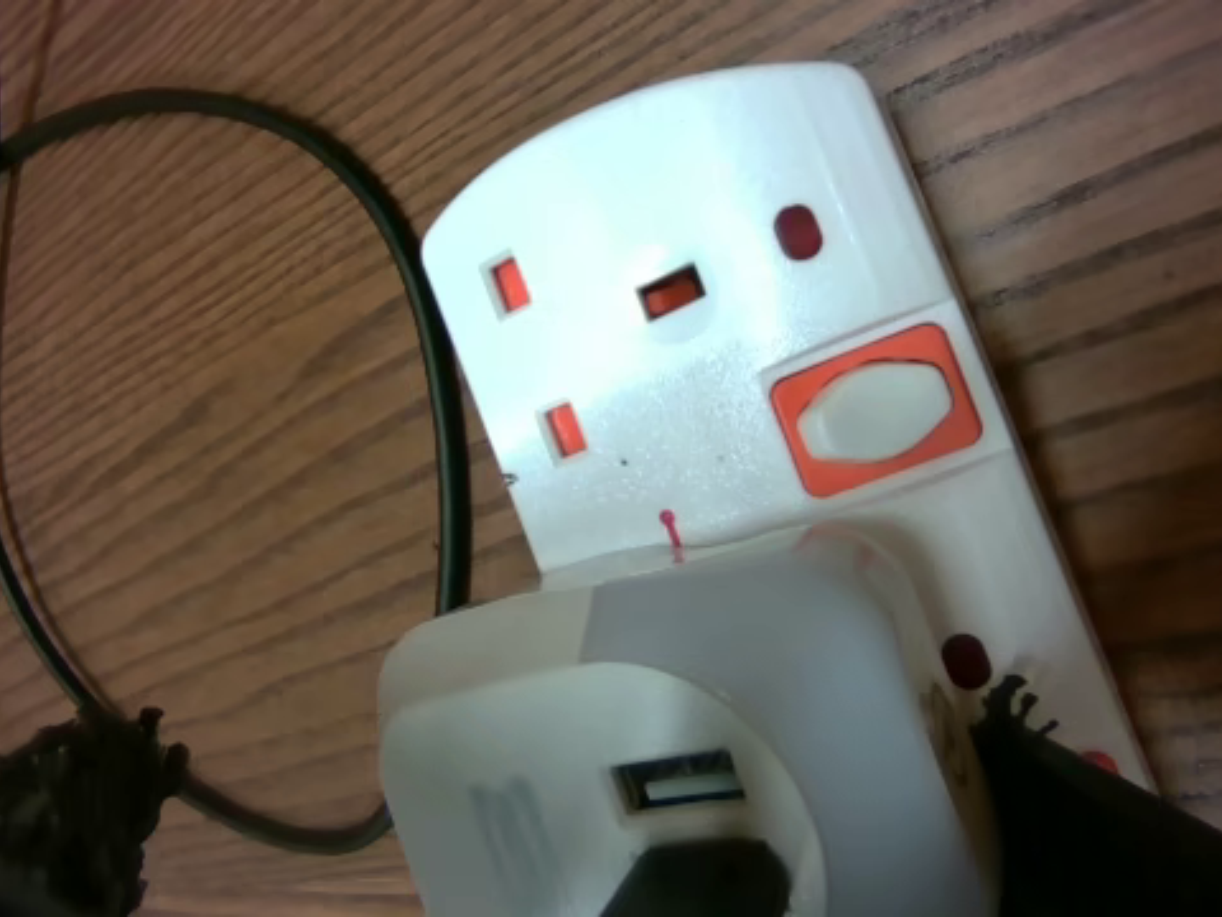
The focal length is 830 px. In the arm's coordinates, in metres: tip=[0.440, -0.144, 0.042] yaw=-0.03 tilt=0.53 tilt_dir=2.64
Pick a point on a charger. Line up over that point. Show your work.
Charger: pixel (737, 658)
Spot straight below the gripper: (558, 757)
Error right in the picture ≈ 0.021 m
Error up in the picture ≈ 0.020 m
Picture right, in the arm's axes = (cos(yaw), sin(yaw)) = (cos(-0.03), sin(-0.03)) = (1.000, -0.030)
Picture up, in the arm's axes = (-sin(yaw), cos(yaw)) = (0.030, 1.000)
Move = error right × picture right + error up × picture up = 0.021 × (1.000, -0.030) + 0.020 × (0.030, 1.000) = (0.022, 0.019) m
New position = tip + move = (0.440, -0.144) + (0.022, 0.019) = (0.462, -0.125) m
Distance to move = √(0.022² + 0.019²) = 0.029 m
Lined up before the move (within 0.02 m)? 0.029 ≥ 0.02, so no
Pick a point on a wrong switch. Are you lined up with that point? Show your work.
Wrong switch: pixel (869, 419)
Spot straight below the gripper: (558, 757)
Error right in the picture ≈ 0.028 m
Error up in the picture ≈ 0.038 m
Picture right, in the arm's axes = (cos(yaw), sin(yaw)) = (cos(-0.03), sin(-0.03)) = (1.000, -0.030)
Picture up, in the arm's axes = (-sin(yaw), cos(yaw)) = (0.030, 1.000)
Move = error right × picture right + error up × picture up = 0.028 × (1.000, -0.030) + 0.038 × (0.030, 1.000) = (0.029, 0.037) m
New position = tip + move = (0.440, -0.144) + (0.029, 0.037) = (0.469, -0.107) m
Distance to move = √(0.029² + 0.037²) = 0.047 m
Lined up (within 0.02 m)? 0.047 ≥ 0.02, so no
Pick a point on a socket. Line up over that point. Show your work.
Socket: pixel (721, 177)
Spot straight below the gripper: (558, 757)
Error right in the picture ≈ 0.008 m
Error up in the picture ≈ 0.066 m
Picture right, in the arm's axes = (cos(yaw), sin(yaw)) = (cos(-0.03), sin(-0.03)) = (1.000, -0.030)
Picture up, in the arm's axes = (-sin(yaw), cos(yaw)) = (0.030, 1.000)
Move = error right × picture right + error up × picture up = 0.008 × (1.000, -0.030) + 0.066 × (0.030, 1.000) = (0.010, 0.066) m
New position = tip + move = (0.440, -0.144) + (0.010, 0.066) = (0.450, -0.078) m
Distance to move = √(0.010² + 0.066²) = 0.067 m
Lined up before the move (within 0.02 m)? 0.067 ≥ 0.02, so no
